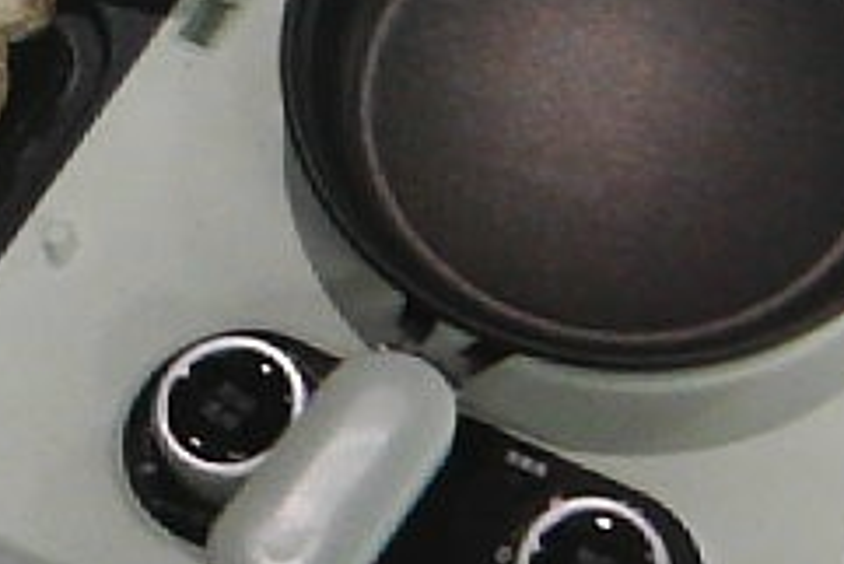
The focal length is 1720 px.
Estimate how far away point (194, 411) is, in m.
0.358
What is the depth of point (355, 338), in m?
0.389
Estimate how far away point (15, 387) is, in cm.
38.0
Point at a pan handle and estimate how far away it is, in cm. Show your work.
Pixel: (302, 534)
Endpoints: (274, 444), (390, 535)
Size in pixels = √((390 − 274)² + (535 − 444)²) = 147 px
Physical size ≈ 3.0 cm
Depth = focal length × physical size ÷ size in pixels = 1720 × 3.0 ÷ 147 = 35.1 cm
